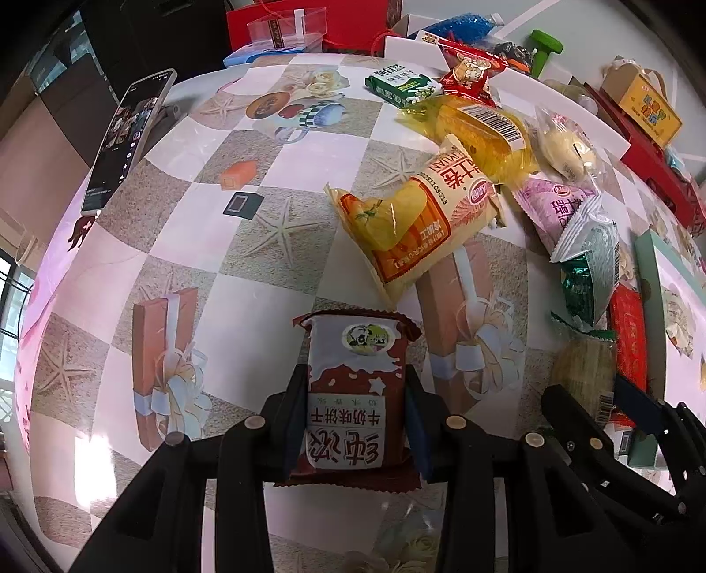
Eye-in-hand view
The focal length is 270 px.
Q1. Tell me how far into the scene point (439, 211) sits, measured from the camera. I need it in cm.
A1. Somewhere near 11.9cm.

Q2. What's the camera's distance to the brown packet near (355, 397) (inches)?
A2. The brown packet near (355, 397) sits about 3.9in away.

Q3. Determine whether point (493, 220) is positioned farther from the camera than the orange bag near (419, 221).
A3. yes

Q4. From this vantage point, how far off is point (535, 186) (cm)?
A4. Point (535, 186) sits about 14.0cm away.

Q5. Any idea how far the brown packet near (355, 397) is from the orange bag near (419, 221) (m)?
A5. They're about 0.082m apart.

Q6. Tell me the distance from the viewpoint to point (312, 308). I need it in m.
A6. About 0.139m.

